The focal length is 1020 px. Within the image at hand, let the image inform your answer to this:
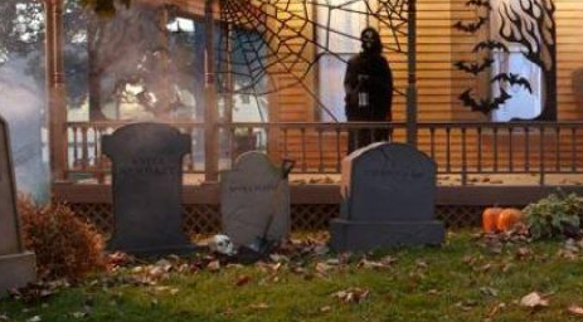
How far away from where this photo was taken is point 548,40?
54.0ft

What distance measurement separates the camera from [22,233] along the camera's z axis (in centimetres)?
915

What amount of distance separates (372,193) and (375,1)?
20.8 feet

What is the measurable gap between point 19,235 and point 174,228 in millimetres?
2428

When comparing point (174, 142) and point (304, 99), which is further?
point (304, 99)

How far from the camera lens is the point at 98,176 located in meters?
14.6

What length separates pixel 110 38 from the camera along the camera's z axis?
20213 millimetres

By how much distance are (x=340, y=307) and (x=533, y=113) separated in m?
9.73

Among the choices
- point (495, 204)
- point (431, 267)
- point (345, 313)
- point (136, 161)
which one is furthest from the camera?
point (495, 204)

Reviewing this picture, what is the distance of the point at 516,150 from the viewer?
16523 mm

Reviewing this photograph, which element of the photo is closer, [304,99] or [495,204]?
[495,204]

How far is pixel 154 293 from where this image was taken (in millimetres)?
8467

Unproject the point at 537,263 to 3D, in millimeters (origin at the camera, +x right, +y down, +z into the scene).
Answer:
(2269, 949, 9393)

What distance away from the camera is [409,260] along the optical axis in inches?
387

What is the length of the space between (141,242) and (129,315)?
139 inches

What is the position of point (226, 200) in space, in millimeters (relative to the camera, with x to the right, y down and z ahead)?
(-720, 436, 11346)

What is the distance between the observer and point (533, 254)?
996 cm

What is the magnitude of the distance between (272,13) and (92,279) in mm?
8411

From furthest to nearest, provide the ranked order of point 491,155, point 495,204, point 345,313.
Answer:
point 491,155 > point 495,204 > point 345,313

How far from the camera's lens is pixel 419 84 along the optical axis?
671 inches

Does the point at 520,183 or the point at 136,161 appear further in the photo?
the point at 520,183

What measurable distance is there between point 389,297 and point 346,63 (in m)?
8.35

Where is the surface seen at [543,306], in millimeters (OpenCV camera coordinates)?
(1852, 1070, 7480)
